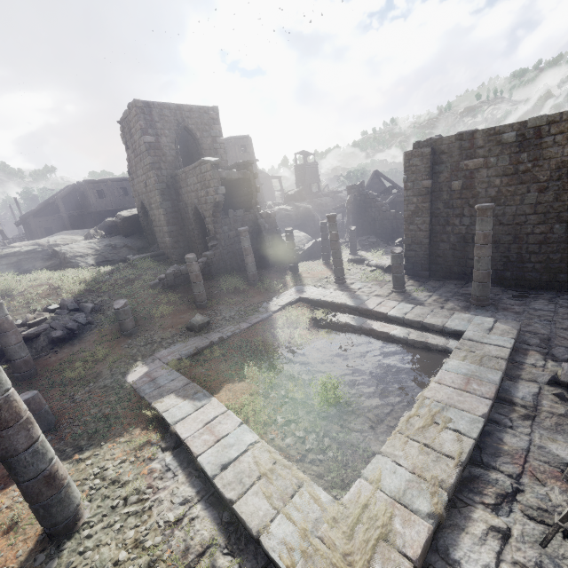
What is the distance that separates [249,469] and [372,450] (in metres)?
2.67

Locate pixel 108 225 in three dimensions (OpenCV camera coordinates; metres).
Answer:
(-15.45, -5.12, 25.03)

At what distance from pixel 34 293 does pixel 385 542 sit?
18256 millimetres

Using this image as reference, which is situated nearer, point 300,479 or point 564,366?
point 300,479

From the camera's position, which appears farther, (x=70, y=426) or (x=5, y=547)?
(x=70, y=426)

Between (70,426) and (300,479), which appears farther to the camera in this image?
(70,426)

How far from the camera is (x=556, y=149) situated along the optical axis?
10820 mm

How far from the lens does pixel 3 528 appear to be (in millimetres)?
5141

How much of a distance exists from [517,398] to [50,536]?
32.2 feet

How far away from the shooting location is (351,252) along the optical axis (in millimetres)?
23609

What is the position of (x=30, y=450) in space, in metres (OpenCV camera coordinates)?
(-4.10, 2.69, 4.59)

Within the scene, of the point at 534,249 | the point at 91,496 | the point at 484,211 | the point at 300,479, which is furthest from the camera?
the point at 534,249

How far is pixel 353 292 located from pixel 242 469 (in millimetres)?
10743

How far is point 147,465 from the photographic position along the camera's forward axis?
6250 mm

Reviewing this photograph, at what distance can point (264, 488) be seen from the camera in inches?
201

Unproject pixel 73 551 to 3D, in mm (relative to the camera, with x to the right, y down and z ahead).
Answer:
(-3534, 4486, 4762)

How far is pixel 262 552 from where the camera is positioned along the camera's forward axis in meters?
4.46

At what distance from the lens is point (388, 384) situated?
8.14 metres

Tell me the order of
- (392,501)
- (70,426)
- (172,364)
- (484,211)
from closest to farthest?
(392,501) → (70,426) → (172,364) → (484,211)

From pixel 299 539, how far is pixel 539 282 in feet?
46.2

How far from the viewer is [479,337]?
8.70 m

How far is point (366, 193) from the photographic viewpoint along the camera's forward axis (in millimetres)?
26719

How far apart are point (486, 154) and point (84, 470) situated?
17407 millimetres
